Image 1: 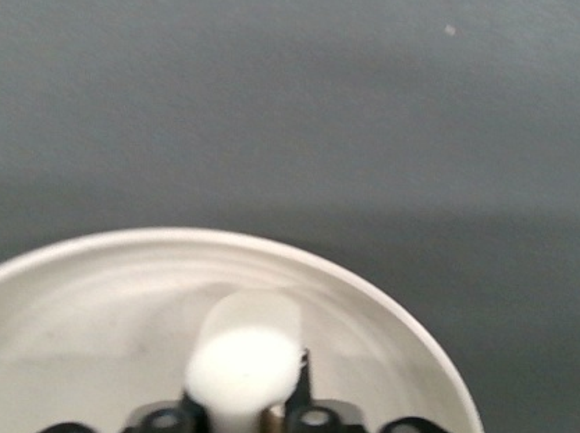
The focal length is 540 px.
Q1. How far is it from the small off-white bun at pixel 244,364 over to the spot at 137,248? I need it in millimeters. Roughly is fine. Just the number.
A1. 54

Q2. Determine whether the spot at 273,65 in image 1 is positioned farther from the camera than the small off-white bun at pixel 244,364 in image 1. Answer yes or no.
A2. yes

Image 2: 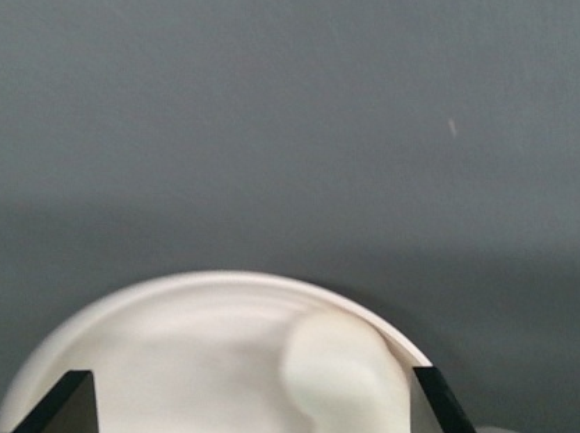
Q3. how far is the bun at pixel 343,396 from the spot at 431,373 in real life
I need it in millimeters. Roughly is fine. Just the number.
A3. 72

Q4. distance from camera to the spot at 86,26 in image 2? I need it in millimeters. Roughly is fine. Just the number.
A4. 215

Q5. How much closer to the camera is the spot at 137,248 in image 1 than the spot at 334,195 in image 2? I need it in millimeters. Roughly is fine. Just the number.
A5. 64

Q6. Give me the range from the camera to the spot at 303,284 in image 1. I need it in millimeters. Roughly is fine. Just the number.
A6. 169

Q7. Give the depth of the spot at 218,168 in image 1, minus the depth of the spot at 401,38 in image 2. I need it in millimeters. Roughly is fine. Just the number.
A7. -42

